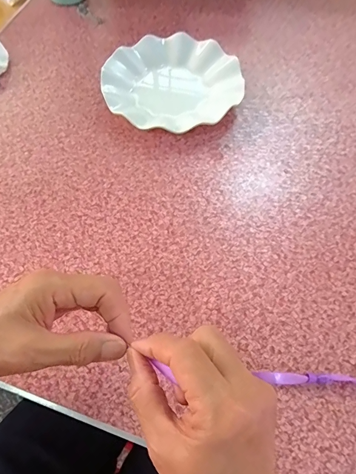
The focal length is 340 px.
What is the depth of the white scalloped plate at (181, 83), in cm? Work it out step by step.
Edges: (100, 83), (245, 83)
Physical size ≈ 19.8 cm
Size in the image = 245 - 100 = 145 px
Depth = focal length * physical size / size in the image = 340 * 19.8 / 145 = 46.4 cm
